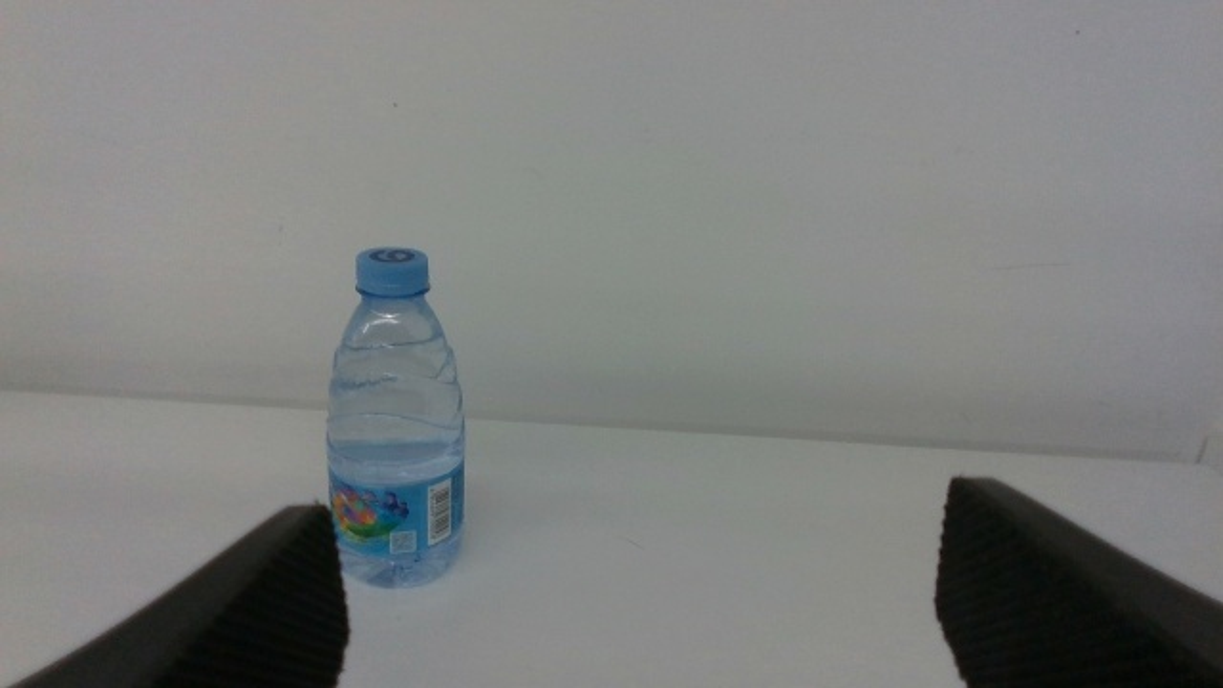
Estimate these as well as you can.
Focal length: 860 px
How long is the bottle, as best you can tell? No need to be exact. 0.17 m
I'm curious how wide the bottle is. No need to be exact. 0.07 m
